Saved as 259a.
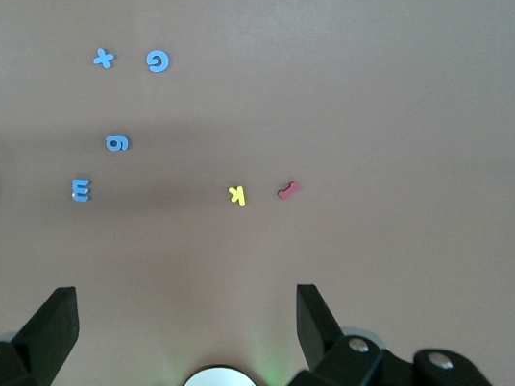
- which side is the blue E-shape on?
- Left
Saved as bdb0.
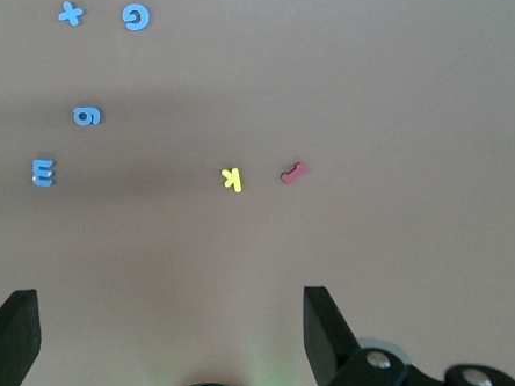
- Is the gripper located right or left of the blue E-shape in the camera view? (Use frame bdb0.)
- Right
